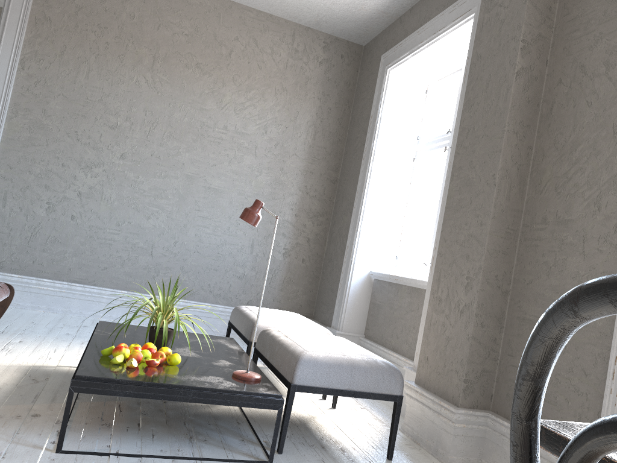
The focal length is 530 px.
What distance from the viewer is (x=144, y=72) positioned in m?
5.07

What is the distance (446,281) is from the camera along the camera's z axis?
3.05 meters

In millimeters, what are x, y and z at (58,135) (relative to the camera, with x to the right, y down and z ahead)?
(-2473, -869, 4826)

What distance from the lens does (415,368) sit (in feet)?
11.5

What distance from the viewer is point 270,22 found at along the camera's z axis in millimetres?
5484

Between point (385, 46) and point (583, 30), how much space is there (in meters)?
2.75

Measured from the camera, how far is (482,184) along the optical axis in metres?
2.91

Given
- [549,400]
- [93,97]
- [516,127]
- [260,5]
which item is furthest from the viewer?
[260,5]

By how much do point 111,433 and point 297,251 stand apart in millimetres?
3415

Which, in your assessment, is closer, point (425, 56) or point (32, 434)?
point (32, 434)

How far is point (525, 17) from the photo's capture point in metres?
2.85

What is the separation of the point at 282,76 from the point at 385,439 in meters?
3.87

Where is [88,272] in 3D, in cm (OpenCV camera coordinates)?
(-224, 37, 491)

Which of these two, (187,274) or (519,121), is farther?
(187,274)

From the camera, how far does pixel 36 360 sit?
3.19 meters

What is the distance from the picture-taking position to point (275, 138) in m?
5.50

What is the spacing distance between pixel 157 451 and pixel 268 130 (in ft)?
12.5

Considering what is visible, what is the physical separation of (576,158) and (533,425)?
95.2 inches

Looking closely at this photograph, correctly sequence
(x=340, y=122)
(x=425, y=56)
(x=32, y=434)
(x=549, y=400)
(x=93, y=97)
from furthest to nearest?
(x=340, y=122) → (x=93, y=97) → (x=425, y=56) → (x=549, y=400) → (x=32, y=434)

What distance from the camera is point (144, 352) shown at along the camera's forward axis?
241 centimetres

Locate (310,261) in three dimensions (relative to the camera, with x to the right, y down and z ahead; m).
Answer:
(-0.22, 0.32, 5.64)

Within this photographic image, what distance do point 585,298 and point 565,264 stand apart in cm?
237

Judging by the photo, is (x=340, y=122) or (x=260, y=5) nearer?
(x=260, y=5)
